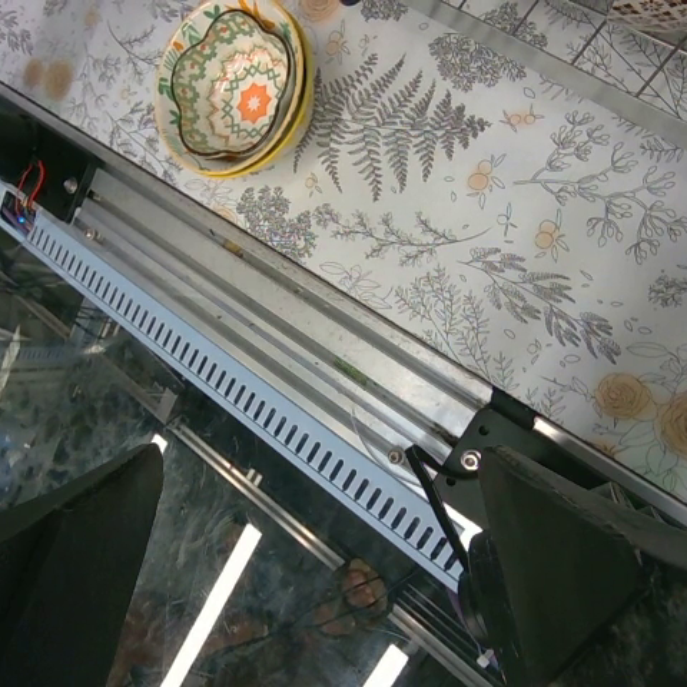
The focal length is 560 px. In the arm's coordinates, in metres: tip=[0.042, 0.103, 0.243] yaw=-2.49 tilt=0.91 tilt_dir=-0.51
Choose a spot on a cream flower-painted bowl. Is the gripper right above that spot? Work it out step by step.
Cream flower-painted bowl: at (186, 36)
Going straight down, the gripper lands at: (491, 357)
Offset right in the picture ≈ -0.202 m
Offset up in the picture ≈ 0.226 m
Picture right, in the arm's axes = (cos(yaw), sin(yaw)) = (cos(-2.49), sin(-2.49)) = (-0.795, -0.606)
Picture up, in the arm's axes = (-sin(yaw), cos(yaw)) = (0.606, -0.795)
Move = offset right · picture right + offset up · picture up = -0.202 · (-0.795, -0.606) + 0.226 · (0.606, -0.795) = (0.298, -0.057) m
New position = tip + move = (0.042, 0.103) + (0.298, -0.057) = (0.340, 0.046) m
Length of the move = √(0.298² + (-0.057)²) = 0.303 m
Lined up (within 0.02 m)? 0.303 ≥ 0.02, so no
